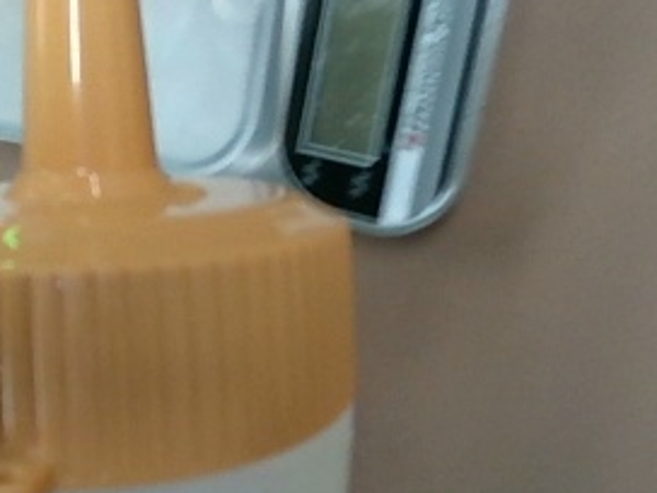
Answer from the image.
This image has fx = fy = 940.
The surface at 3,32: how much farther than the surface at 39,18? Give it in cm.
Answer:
16.6 centimeters
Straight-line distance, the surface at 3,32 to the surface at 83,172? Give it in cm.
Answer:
20.2 centimeters
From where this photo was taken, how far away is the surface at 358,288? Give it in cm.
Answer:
27.9 centimeters
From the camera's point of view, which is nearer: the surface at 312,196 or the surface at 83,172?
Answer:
the surface at 83,172
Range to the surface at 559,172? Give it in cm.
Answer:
25.4 centimeters
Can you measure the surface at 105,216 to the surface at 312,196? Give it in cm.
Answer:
17.7 centimeters
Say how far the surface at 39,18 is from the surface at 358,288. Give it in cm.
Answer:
18.1 centimeters
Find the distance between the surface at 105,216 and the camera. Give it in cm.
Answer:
8.5 centimeters
